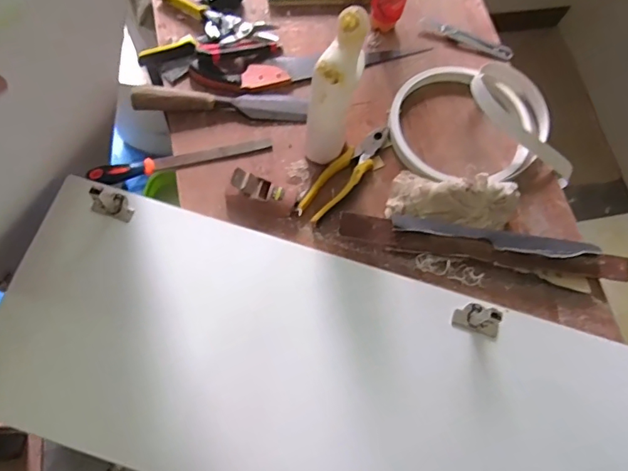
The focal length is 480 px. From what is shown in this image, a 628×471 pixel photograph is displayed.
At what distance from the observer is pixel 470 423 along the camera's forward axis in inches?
25.60

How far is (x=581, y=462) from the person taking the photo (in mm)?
650

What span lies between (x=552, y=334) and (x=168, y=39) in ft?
2.589

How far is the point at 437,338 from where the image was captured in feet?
2.197

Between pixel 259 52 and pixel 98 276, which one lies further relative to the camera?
pixel 259 52

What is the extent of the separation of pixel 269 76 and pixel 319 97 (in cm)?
21.2

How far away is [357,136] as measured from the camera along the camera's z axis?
0.814m

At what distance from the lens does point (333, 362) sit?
2.160 ft

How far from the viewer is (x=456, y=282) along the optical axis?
72.5 cm

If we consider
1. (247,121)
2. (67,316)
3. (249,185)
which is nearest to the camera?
(67,316)

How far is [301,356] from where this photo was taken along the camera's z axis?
2.163ft

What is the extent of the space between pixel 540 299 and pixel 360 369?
11.63 inches

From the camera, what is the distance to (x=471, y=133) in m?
0.830

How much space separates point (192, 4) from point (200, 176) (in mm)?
342

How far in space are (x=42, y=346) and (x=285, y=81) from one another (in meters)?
0.562

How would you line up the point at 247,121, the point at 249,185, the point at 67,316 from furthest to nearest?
the point at 247,121, the point at 249,185, the point at 67,316

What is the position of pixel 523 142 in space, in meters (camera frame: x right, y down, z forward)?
(0.337, -0.149, 0.806)

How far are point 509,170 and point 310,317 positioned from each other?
15.90 inches

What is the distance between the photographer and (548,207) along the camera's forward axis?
2.584 feet

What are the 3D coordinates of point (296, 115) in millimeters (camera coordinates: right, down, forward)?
(-31, -200, 814)

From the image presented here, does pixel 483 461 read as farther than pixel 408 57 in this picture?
No

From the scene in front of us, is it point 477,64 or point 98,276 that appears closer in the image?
point 98,276

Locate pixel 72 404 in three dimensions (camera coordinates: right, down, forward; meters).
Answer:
(-0.314, 0.221, 0.596)
